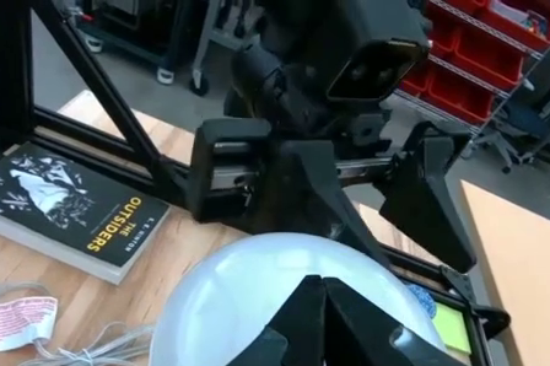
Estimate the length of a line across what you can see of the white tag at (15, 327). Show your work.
Physical size ≈ 4.5 cm
Edges: (12, 300), (18, 347)
Apparent size = √((18 - 12)² + (347 - 300)²) = 47 px
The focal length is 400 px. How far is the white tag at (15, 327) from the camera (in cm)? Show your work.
Depth = focal length · physical size / apparent size = 400 · 4.5 / 47 = 38.3 cm
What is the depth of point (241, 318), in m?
0.109
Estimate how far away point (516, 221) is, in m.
0.880
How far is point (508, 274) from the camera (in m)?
0.719
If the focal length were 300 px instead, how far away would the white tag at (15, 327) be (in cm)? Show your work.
Depth = focal length · physical size / apparent size = 300 · 4.5 / 47 = 28.7 cm
